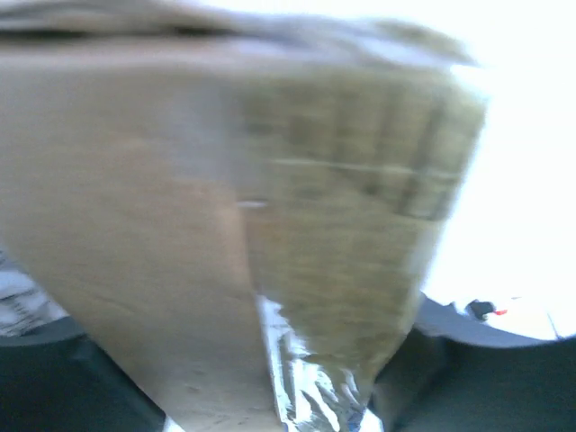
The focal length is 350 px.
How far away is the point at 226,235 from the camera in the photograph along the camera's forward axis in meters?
0.058

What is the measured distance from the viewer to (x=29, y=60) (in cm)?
4.1

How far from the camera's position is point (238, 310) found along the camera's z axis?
0.069m

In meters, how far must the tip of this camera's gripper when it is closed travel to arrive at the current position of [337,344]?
0.072

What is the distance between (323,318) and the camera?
0.073 m

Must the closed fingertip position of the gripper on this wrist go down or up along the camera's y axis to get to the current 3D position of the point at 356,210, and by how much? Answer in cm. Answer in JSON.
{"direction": "up", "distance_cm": 2.0}

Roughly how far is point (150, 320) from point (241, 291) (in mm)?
20

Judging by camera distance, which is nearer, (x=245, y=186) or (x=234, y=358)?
(x=245, y=186)

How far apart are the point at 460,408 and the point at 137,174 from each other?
0.067 meters

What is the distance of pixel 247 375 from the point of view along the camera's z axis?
0.282 feet

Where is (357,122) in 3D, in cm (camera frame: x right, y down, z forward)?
(0.9, -1.3, 4.8)

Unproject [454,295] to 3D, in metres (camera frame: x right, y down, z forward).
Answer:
(0.192, 0.088, 0.411)

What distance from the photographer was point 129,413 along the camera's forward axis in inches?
3.44

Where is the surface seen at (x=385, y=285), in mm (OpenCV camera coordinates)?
(18, 13, 68)

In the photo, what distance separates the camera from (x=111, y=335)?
0.075 metres

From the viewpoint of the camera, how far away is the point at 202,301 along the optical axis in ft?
0.219

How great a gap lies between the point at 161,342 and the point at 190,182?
41 millimetres

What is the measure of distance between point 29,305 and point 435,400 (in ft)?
0.516

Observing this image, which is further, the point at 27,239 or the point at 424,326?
the point at 424,326

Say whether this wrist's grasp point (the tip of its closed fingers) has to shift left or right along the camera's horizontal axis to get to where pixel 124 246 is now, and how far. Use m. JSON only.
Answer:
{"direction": "left", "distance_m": 0.021}

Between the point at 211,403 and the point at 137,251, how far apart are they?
5.9 centimetres

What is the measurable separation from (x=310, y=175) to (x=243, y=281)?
0.024 m

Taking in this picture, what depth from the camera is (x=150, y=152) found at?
0.159ft

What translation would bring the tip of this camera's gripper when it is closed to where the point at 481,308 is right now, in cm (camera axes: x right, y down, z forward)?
(22.1, 8.0, 24.5)
